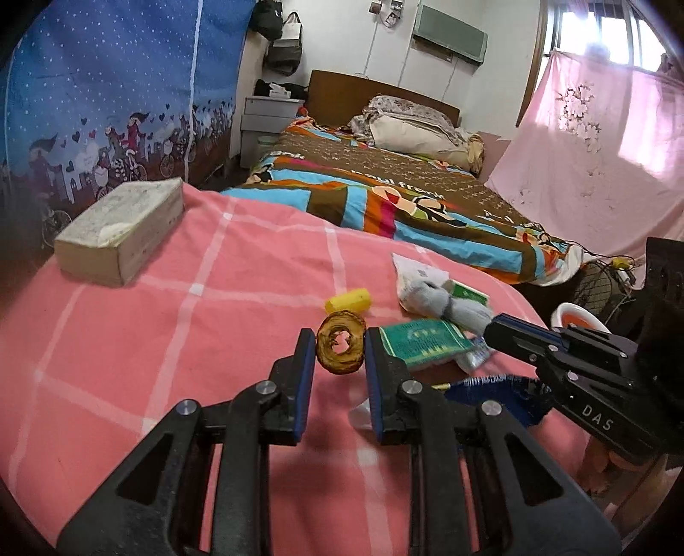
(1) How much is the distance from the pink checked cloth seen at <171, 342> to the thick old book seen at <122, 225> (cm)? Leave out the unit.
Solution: 11
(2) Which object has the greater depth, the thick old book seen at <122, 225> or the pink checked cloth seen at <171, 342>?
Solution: thick old book
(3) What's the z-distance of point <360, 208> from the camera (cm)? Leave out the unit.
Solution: 51
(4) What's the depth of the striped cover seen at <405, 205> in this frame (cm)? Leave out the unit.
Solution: 61
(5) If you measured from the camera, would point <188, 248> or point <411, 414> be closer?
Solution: point <411, 414>
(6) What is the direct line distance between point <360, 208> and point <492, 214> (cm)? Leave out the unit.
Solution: 79
